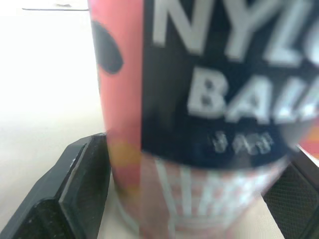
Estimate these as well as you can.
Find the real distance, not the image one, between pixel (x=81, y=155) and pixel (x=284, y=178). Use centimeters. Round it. 7
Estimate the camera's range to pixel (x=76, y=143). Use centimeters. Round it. 7
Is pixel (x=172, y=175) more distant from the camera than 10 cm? no
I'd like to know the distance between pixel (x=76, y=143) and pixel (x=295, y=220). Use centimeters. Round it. 8
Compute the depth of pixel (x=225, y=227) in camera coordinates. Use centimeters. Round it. 7
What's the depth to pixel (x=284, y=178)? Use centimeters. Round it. 7
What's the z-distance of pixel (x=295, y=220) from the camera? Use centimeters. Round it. 6
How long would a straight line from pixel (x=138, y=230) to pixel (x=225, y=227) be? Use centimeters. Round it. 3
